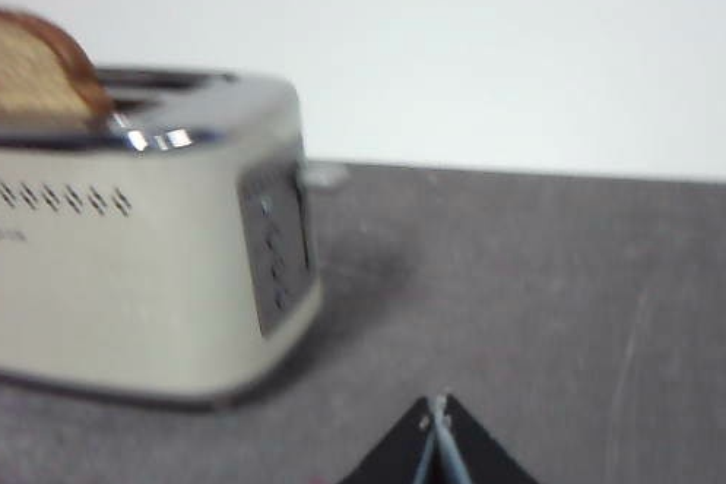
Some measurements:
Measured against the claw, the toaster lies left.
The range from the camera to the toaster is 34.0 cm.
